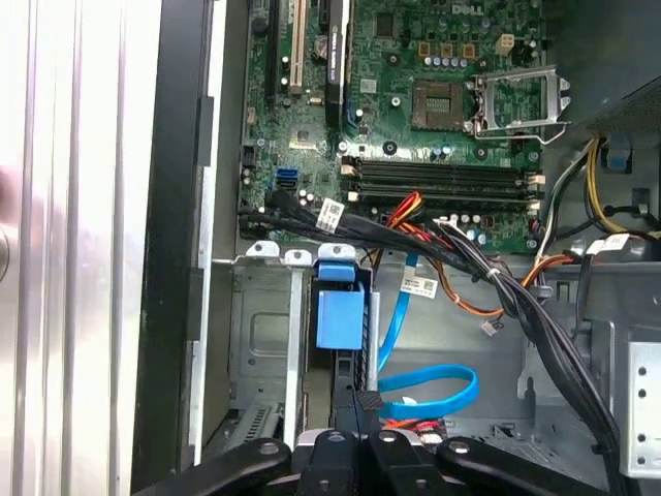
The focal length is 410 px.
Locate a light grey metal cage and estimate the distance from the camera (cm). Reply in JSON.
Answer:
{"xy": [259, 342], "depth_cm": 34.0}

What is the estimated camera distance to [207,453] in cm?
25.2

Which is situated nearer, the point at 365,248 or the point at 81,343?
the point at 365,248

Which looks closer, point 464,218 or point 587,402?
point 587,402

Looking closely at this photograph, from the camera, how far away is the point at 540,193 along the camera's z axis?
1.037ft

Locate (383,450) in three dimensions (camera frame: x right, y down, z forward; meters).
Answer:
(0.015, 0.052, 0.106)

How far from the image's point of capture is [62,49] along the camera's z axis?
35.3 centimetres

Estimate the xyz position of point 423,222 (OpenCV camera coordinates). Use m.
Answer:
(0.067, -0.021, 0.289)

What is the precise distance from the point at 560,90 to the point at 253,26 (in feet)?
0.818

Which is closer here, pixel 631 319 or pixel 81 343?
pixel 631 319

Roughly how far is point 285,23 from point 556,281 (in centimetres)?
29.6

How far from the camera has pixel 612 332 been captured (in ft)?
0.795

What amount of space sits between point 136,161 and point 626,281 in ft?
1.208

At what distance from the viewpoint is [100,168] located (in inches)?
13.81

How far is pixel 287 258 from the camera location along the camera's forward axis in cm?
18.8

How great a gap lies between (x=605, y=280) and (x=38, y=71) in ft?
1.533

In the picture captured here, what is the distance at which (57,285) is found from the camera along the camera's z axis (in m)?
0.347

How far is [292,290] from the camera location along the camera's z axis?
19.2 cm

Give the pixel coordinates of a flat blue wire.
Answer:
(450, 402)
